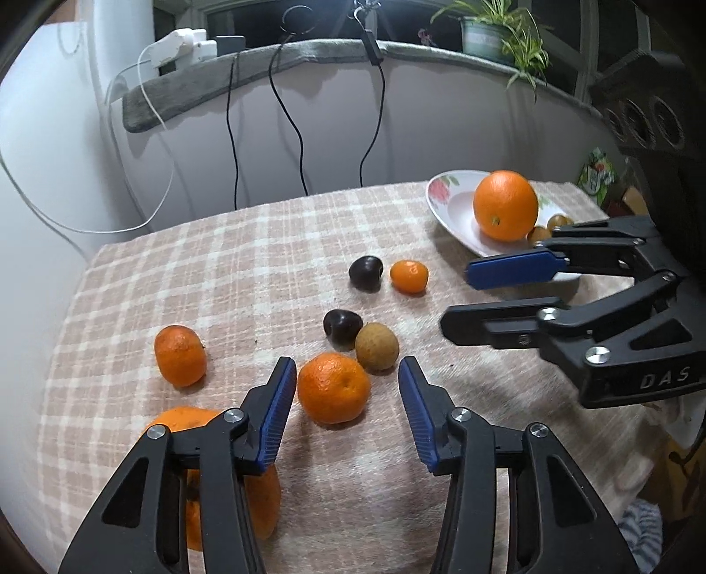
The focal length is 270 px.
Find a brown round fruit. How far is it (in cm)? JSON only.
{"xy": [377, 352], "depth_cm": 14.6}
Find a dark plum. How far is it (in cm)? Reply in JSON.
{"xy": [342, 326], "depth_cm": 15.8}
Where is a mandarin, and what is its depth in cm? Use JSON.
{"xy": [333, 387], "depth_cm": 12.0}
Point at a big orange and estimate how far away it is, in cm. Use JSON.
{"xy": [260, 499], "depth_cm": 8.0}
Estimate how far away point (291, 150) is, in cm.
41.1
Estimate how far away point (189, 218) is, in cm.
44.1
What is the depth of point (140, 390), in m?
0.141
